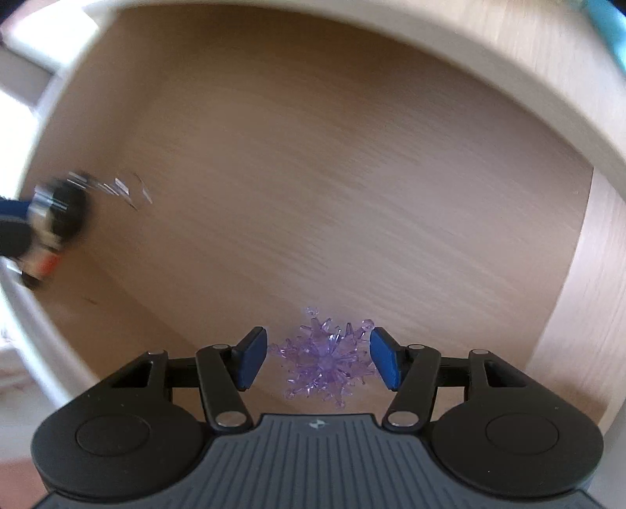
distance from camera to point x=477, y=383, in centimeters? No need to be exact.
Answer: Around 7 centimeters.
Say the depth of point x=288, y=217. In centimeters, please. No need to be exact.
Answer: Around 17 centimeters.
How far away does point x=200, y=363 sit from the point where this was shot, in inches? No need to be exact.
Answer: Around 3 inches.
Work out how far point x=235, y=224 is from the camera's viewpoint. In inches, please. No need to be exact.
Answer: Around 7 inches.
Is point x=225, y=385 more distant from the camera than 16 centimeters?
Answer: Nope.
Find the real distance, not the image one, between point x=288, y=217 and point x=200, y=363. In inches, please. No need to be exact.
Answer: Around 4 inches.
